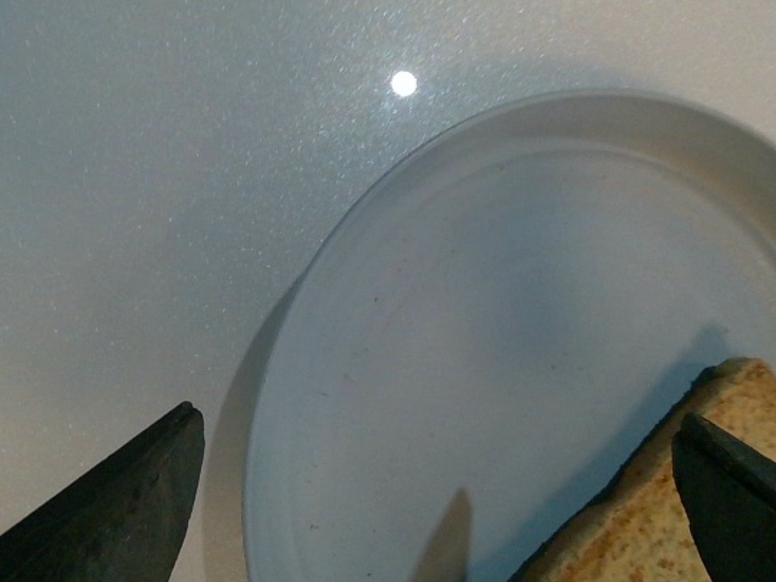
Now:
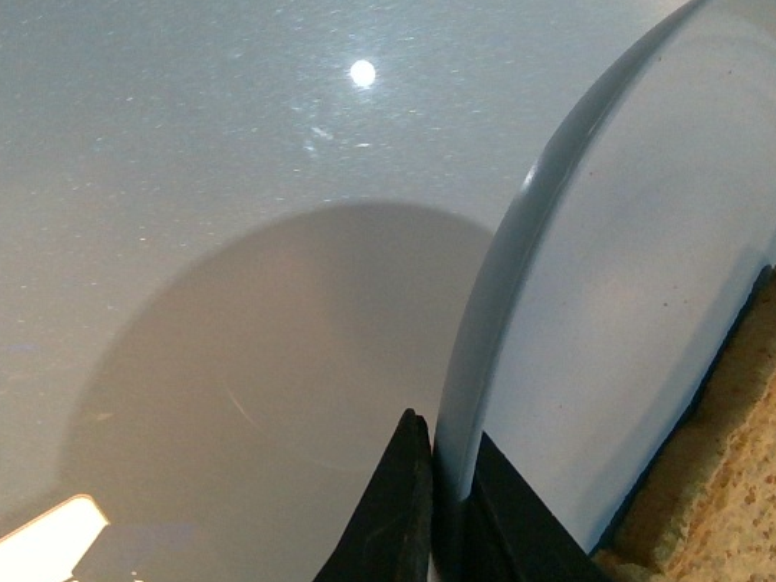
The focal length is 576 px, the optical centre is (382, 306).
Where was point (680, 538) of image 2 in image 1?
moved
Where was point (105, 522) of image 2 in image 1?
out of view
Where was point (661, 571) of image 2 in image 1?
moved
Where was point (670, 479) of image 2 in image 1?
moved
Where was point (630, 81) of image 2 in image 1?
moved
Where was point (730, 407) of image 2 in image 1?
moved
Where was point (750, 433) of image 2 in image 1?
moved
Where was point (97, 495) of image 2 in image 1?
out of view
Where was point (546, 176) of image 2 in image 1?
moved
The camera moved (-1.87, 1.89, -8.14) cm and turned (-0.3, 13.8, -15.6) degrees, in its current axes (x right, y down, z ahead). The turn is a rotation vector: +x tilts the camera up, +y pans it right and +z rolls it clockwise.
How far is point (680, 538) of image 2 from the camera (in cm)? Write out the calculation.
Same point in image 1: it moved, so can't triangulate
Depth by eye ≈ 12.2 cm
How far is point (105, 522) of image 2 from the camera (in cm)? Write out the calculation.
Same point in image 1: out of view, so can't triangulate
Depth by eye ≈ 20.4 cm
